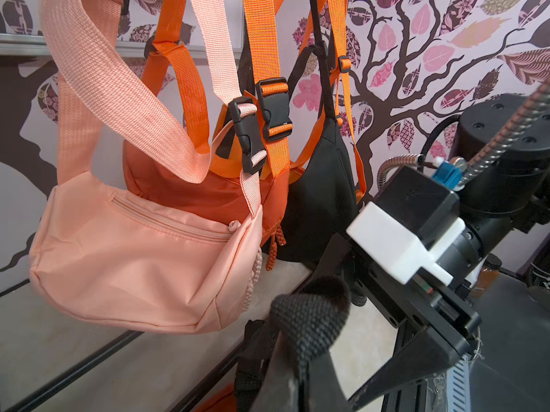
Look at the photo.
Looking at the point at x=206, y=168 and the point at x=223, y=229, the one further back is the point at x=223, y=229.
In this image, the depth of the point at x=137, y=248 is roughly 31.0 cm.
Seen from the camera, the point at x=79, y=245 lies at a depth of 30.5 cm.
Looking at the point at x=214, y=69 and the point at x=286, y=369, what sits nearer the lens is the point at x=286, y=369.
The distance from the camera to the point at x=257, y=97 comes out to 27.5 cm.
